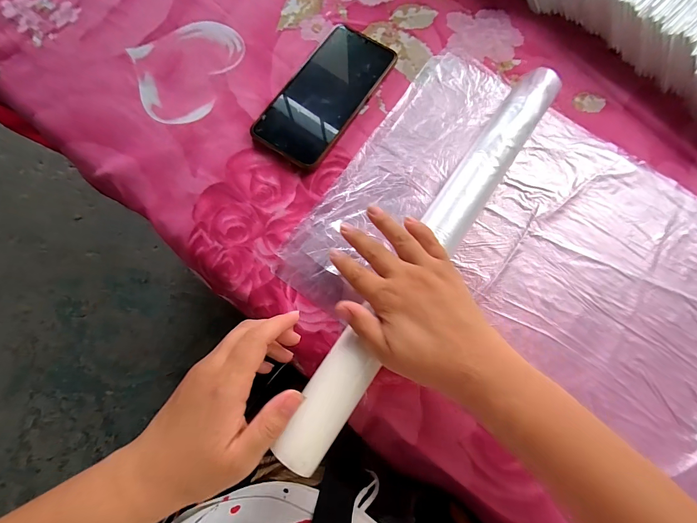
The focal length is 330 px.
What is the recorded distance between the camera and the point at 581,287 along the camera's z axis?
0.997 ft

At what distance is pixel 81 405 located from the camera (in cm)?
80.5

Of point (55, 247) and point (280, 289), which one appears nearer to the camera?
point (280, 289)

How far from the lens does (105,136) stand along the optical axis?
1.074 ft

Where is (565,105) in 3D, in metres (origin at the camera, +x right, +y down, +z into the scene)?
(0.228, -0.163, 0.347)

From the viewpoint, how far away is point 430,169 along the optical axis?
32.0 centimetres

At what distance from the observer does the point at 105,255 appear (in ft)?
2.941

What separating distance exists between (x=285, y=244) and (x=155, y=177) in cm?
14.2

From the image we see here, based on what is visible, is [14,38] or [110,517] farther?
[14,38]

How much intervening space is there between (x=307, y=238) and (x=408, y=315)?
4.90 inches

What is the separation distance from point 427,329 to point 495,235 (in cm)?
14.3

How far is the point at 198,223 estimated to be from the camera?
1.013ft

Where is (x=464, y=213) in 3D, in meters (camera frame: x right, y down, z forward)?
(0.098, -0.040, 0.281)

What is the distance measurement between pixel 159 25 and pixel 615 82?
0.490 meters

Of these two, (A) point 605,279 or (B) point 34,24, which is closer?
(A) point 605,279

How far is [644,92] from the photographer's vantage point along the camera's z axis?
0.357 meters

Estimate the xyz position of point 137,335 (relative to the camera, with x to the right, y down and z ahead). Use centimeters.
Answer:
(-53.5, 18.6, 83.9)

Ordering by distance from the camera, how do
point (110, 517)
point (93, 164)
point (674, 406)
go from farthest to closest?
point (93, 164)
point (674, 406)
point (110, 517)

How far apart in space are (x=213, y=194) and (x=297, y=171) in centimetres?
8.2

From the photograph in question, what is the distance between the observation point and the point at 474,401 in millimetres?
208

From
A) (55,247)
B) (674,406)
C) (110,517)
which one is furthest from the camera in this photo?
(55,247)

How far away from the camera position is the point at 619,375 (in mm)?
285

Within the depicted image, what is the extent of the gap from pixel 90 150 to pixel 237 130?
0.474ft
